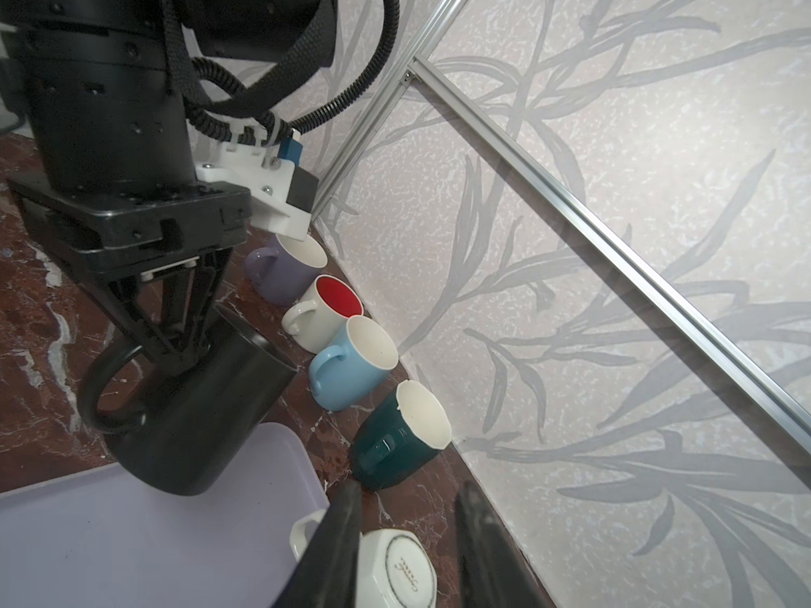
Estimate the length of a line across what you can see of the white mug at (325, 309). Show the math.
Physical size: about 11.0 cm
Opposite edges: (295, 340), (349, 286)
Apparent size = sqrt((349 - 295)^2 + (340 - 286)^2) = 76 px
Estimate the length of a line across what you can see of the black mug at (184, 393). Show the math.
Physical size: about 9.9 cm
Opposite edges: (115, 341), (245, 440)
Apparent size = sqrt((245 - 115)^2 + (440 - 341)^2) = 163 px
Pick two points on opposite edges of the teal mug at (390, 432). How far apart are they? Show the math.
Physical size: about 7.8 cm
Opposite edges: (371, 413), (423, 465)
Apparent size = sqrt((423 - 371)^2 + (465 - 413)^2) = 74 px
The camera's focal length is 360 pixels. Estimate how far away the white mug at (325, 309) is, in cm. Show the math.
Depth = focal length * physical size / apparent size = 360 * 11.0 / 76 = 52.1 cm
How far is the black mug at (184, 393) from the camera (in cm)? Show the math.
Depth = focal length * physical size / apparent size = 360 * 9.9 / 163 = 21.9 cm
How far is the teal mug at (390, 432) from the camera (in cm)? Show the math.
Depth = focal length * physical size / apparent size = 360 * 7.8 / 74 = 37.9 cm
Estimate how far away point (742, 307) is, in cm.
46.6
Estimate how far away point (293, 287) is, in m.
0.530
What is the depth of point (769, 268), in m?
0.456
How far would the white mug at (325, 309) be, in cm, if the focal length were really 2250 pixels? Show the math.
Depth = focal length * physical size / apparent size = 2250 * 11.0 / 76 = 325.7 cm
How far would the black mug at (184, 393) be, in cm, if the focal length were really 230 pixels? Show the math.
Depth = focal length * physical size / apparent size = 230 * 9.9 / 163 = 14.0 cm
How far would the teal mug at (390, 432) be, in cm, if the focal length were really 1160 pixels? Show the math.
Depth = focal length * physical size / apparent size = 1160 * 7.8 / 74 = 122.3 cm
